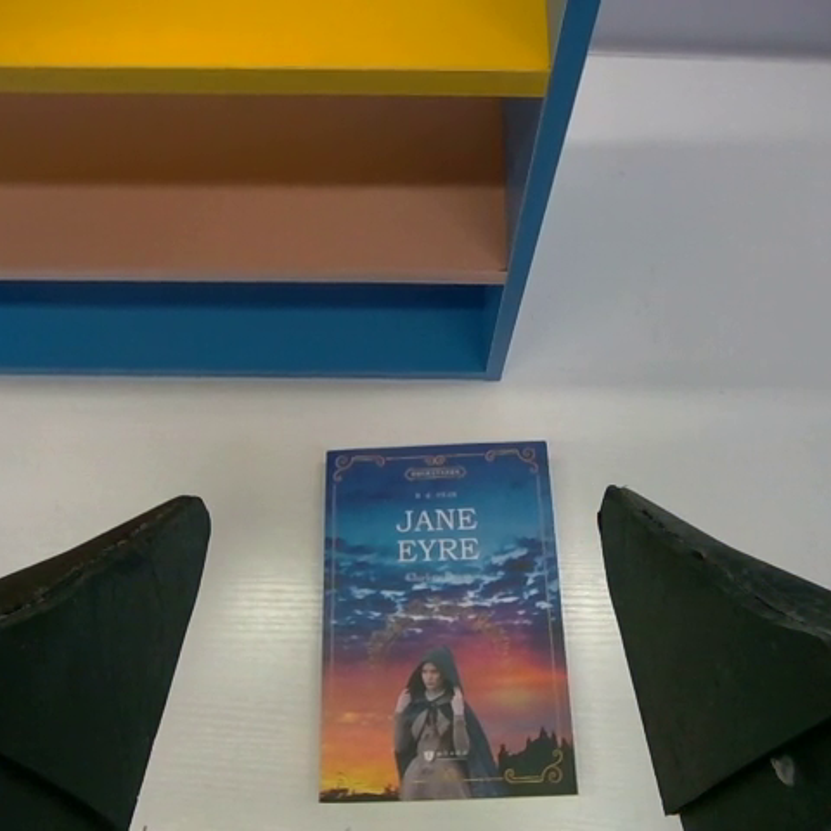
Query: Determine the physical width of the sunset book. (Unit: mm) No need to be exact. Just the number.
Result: 143
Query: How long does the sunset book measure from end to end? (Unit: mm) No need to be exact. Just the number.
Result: 204
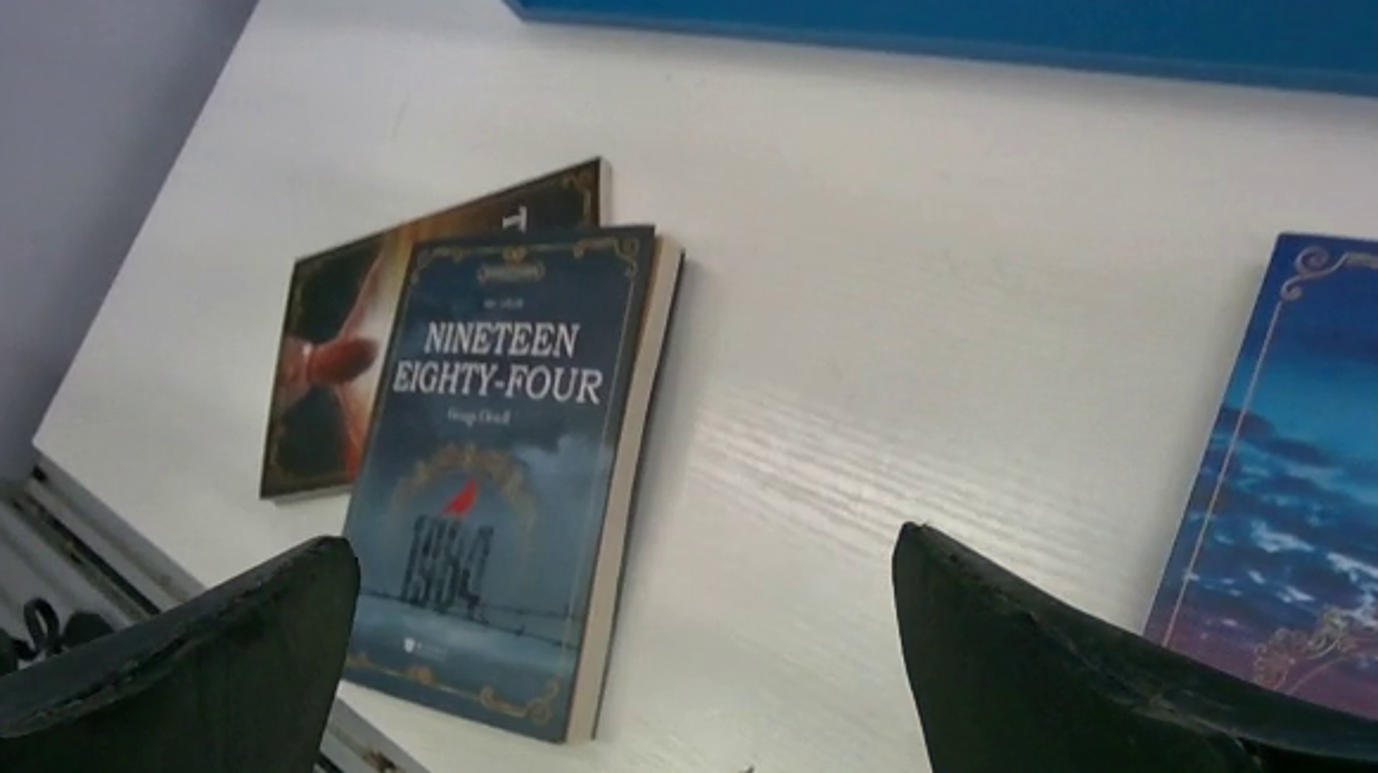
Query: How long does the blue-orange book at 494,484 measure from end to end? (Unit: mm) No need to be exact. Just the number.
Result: 203
